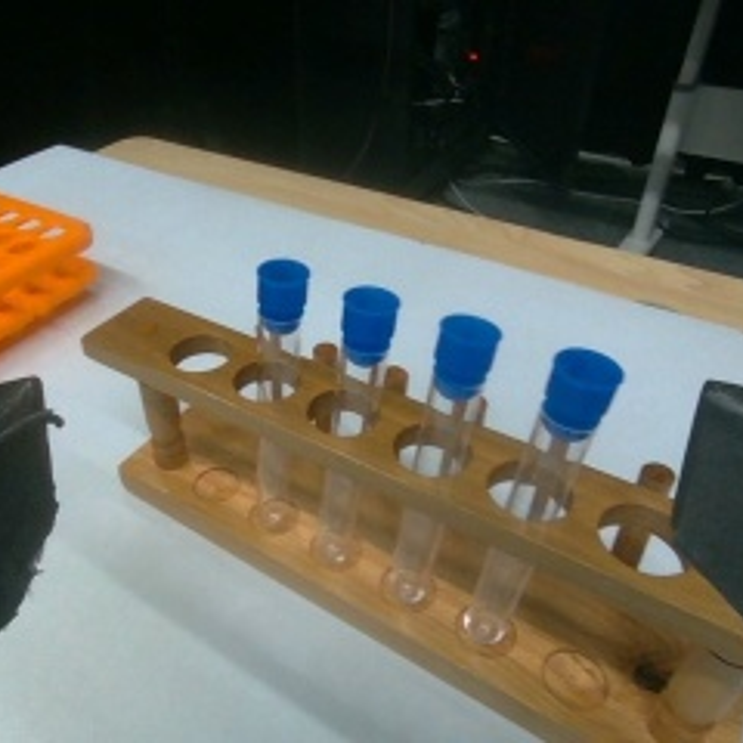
Question: Would you mind estimating how wide the blue cap at [369, 317] is in m?
Answer: About 0.015 m.

Question: I'd like the real length of the blue cap at [369, 317], please. I need it in m.
Answer: About 0.023 m.

Question: Distance of the blue-capped test tube at [469, 332] relative to the blue cap at [369, 317] in m?
Answer: About 0.027 m.

